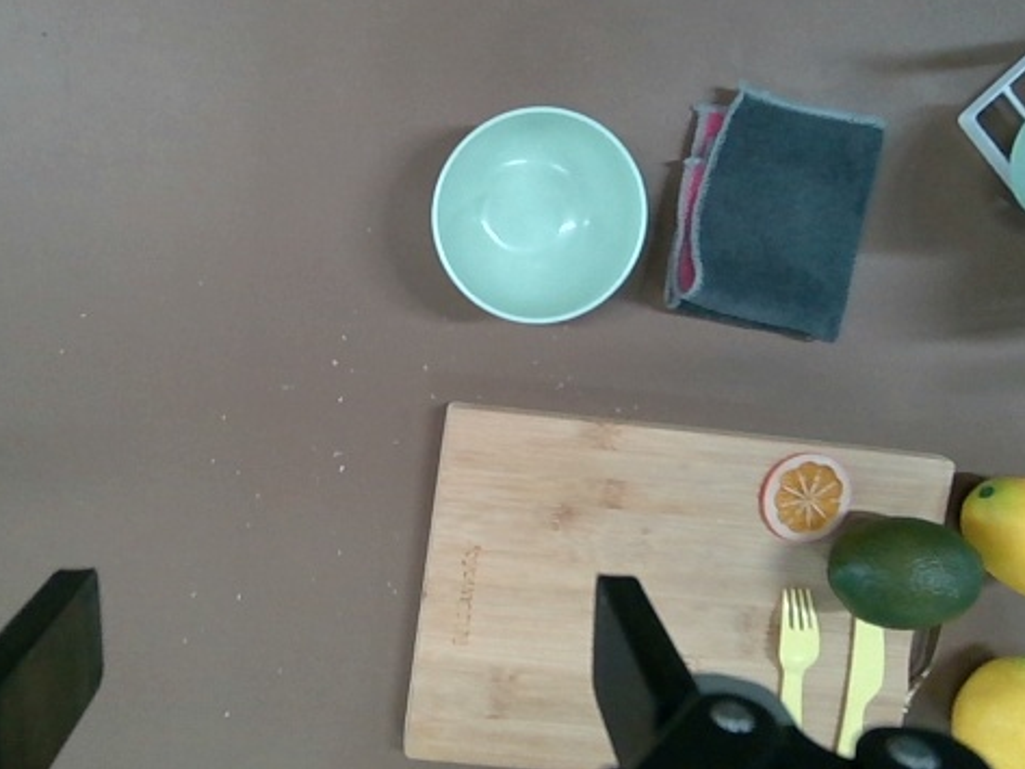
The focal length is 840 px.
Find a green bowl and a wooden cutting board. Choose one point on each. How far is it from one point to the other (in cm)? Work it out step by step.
Green bowl: pixel (538, 193), depth ≈ 50.1 cm
Wooden cutting board: pixel (547, 501), depth ≈ 52.5 cm
Offset in the image plane ≈ 19.0 cm
Depth offset = 52.5 − 50.1 = 2.4 cm
Straight-line distance = √(offset in the image plane² + depth offset²) = √(19.0² + 2.4²) = 19.2 cm
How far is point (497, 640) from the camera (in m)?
0.536
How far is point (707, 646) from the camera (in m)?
0.541
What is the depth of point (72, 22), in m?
0.496
